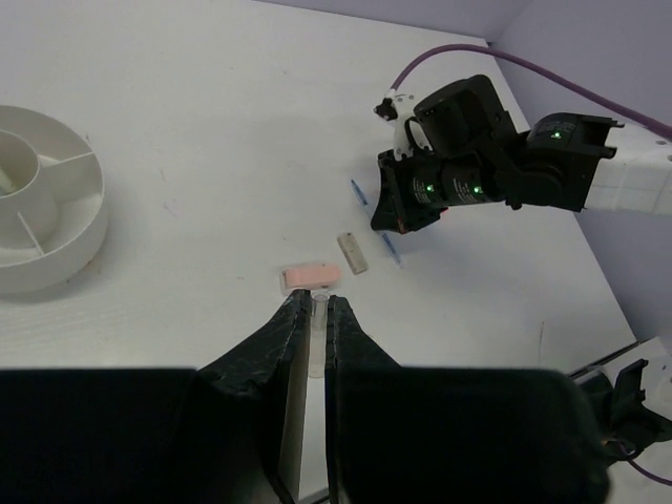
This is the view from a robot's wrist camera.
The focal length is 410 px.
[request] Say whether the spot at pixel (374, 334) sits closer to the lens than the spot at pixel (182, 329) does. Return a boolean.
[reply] False
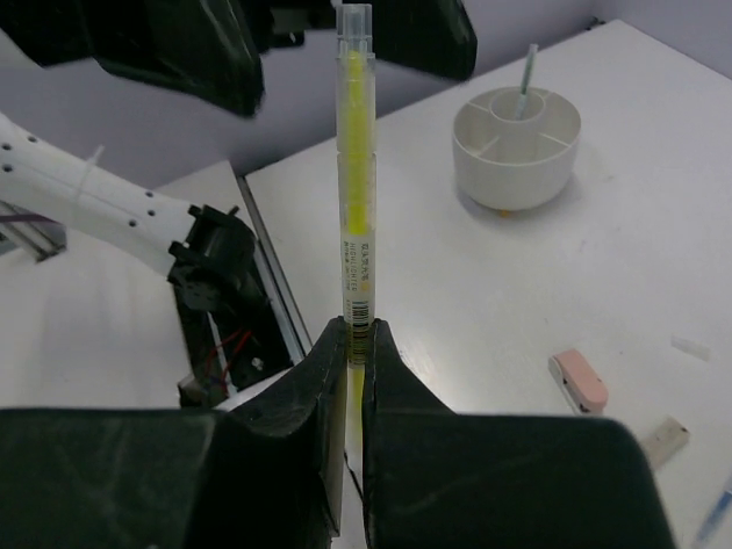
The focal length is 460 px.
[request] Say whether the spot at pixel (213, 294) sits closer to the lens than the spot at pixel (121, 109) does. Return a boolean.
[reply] True
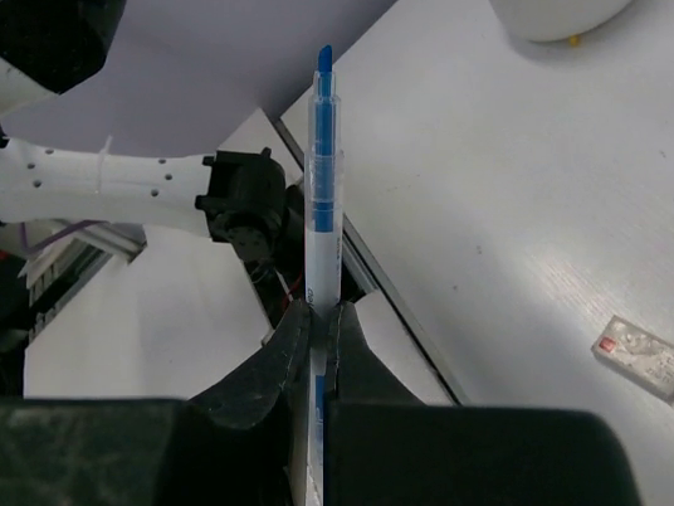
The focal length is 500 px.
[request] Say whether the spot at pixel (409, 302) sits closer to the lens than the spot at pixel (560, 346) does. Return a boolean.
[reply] False
